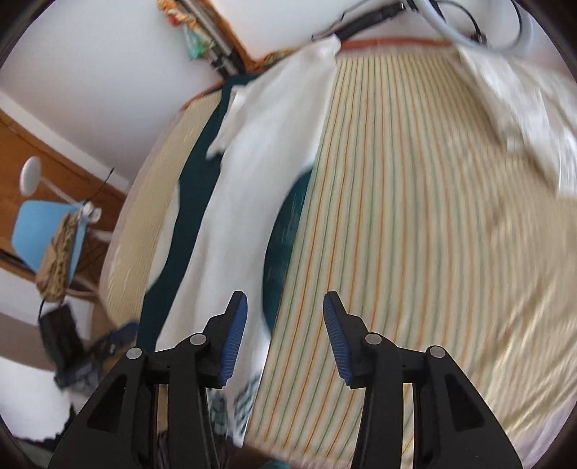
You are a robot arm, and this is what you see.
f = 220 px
As for the spot at pixel (115, 139) and the spot at pixel (471, 221), the farther away is the spot at pixel (115, 139).
The range from the camera to the spot at pixel (370, 372) is 0.061 metres.
distance from the spot at pixel (115, 139) to the spot at pixel (471, 221) is roughly 1.275 metres
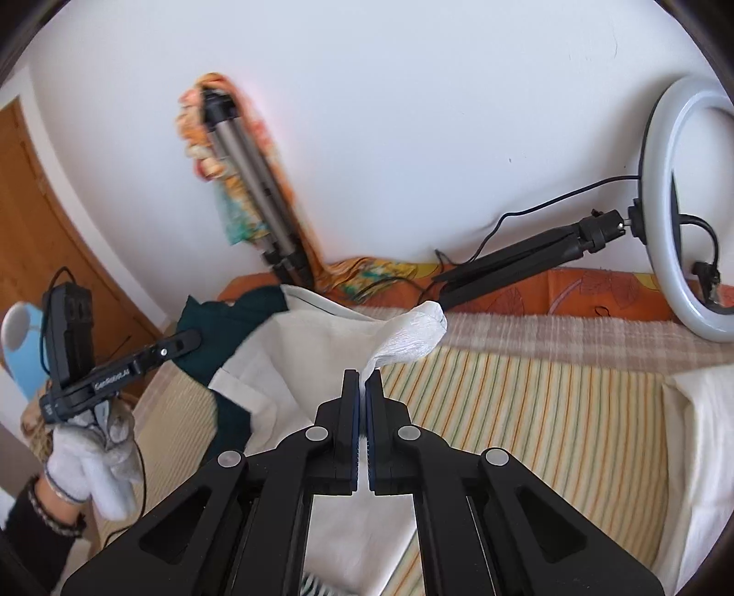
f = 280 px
As for the spot at pixel (314, 144) and the spot at pixel (207, 247), the farther away is the spot at pixel (207, 247).
The range from the camera to the spot at pixel (451, 527) is 0.044 metres.
distance from the spot at pixel (451, 527) to the spot at pixel (165, 173) is roughly 0.566 metres
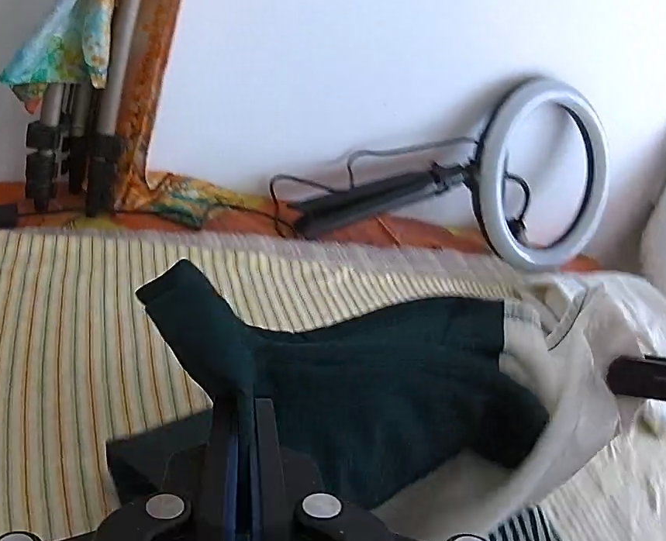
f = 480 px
As for the spot at pixel (515, 528) and the spot at pixel (81, 85), the farther away is the spot at pixel (81, 85).
The range from the camera to the spot at pixel (284, 138) is 0.454 metres.
distance from the spot at pixel (515, 528) to the spot at pixel (81, 85) is roughly 0.422 metres
